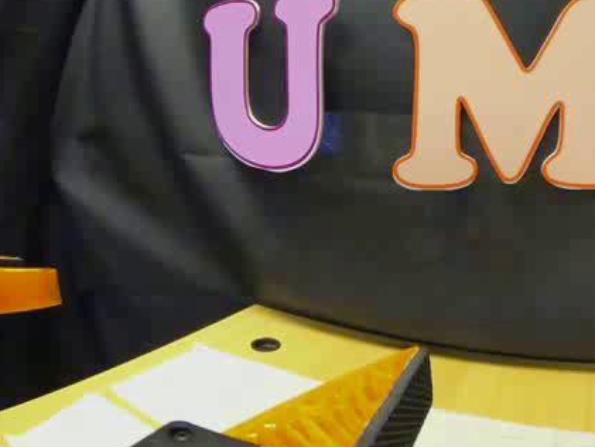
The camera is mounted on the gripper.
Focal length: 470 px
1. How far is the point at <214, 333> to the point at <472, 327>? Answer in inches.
17.1
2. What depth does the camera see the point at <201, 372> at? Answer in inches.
25.6
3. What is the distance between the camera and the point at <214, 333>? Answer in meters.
0.773
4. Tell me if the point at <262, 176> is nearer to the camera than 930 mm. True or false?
true
